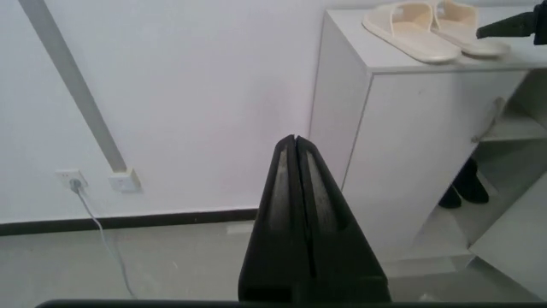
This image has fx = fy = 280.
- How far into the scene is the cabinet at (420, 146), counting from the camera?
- around 435 millimeters
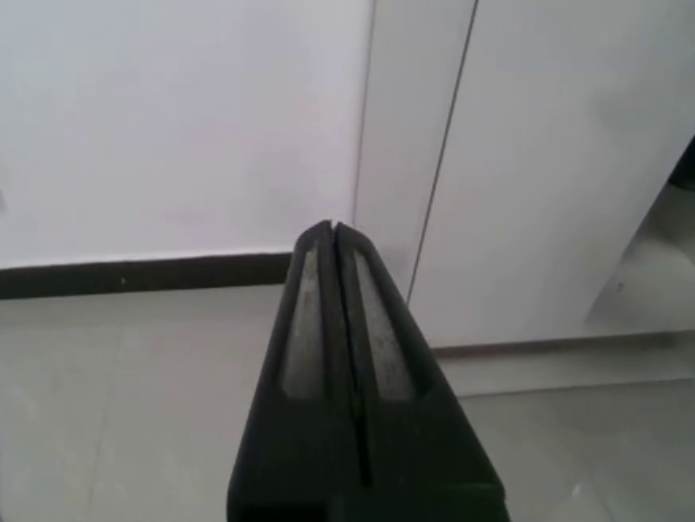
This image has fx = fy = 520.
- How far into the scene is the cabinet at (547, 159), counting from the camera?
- around 438 millimeters
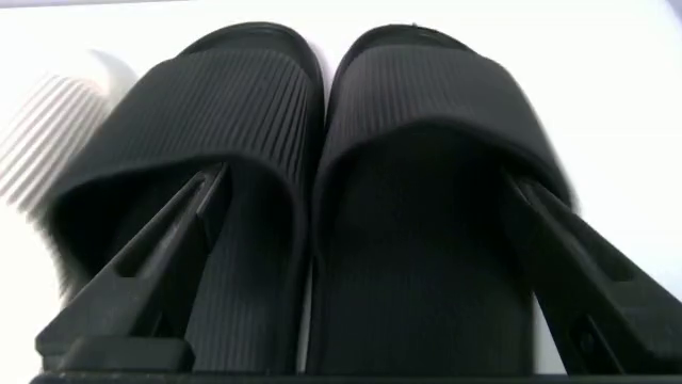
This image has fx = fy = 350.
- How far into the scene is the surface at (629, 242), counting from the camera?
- around 183 millimeters
